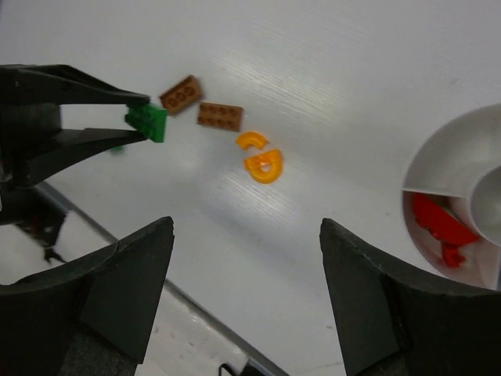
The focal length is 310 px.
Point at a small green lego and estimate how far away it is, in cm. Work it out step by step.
Pixel: (146, 119)
Opposite edges: (142, 133), (153, 104)
Span in pixels = sqrt((153 - 142)**2 + (133 - 104)**2) = 31 px
Physical span ~ 3.1 cm
Depth = focal length * physical span / span in pixels = 310 * 3.1 / 31 = 31.0 cm
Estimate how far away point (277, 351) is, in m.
0.41
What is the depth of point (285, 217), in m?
0.40
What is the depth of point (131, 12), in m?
0.48
